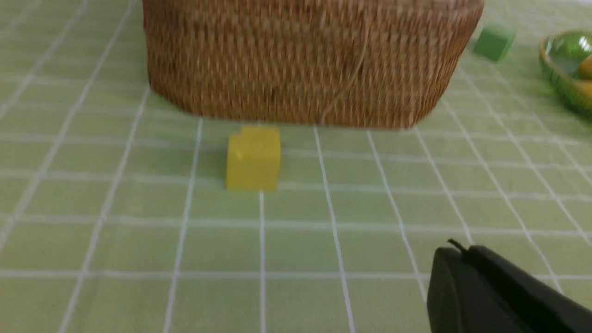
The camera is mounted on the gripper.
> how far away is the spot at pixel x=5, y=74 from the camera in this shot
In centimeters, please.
about 38.6 centimeters
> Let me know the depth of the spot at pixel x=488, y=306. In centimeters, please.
about 8.8 centimeters
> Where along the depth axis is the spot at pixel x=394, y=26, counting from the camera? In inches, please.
about 12.8 inches
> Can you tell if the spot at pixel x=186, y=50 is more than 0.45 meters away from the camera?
no
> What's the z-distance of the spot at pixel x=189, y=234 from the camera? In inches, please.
about 11.1 inches
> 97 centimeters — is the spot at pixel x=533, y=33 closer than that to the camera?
yes
